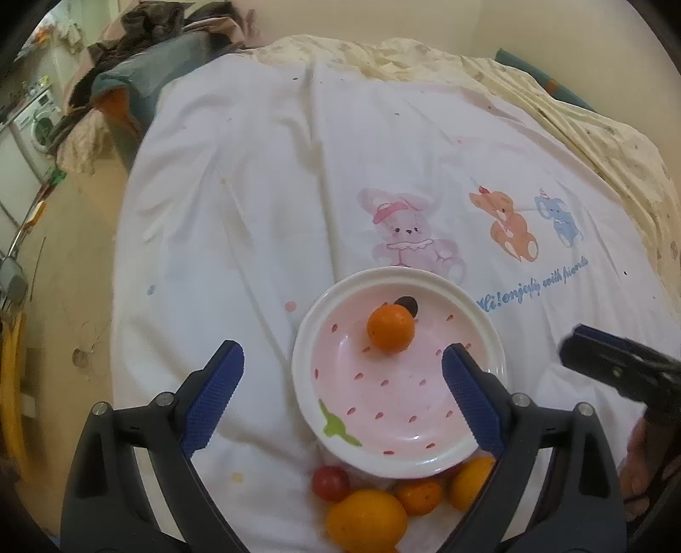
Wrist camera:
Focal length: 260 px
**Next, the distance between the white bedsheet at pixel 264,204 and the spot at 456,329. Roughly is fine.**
25 cm

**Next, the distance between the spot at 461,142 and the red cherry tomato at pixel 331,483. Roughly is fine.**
55 cm

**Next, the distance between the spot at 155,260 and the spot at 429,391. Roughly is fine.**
29 cm

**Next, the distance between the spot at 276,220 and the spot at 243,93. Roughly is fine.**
35 cm

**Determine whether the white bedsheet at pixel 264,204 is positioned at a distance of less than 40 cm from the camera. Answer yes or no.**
Yes

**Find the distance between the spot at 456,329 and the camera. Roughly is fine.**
25 cm

